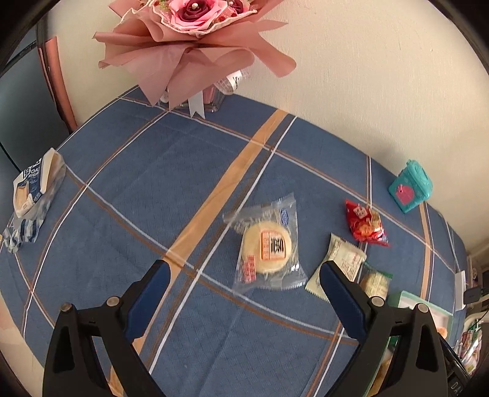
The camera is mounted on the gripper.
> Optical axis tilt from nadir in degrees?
32°
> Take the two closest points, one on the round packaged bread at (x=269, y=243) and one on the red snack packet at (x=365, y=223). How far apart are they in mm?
99 mm
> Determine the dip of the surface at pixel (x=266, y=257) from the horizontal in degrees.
29°
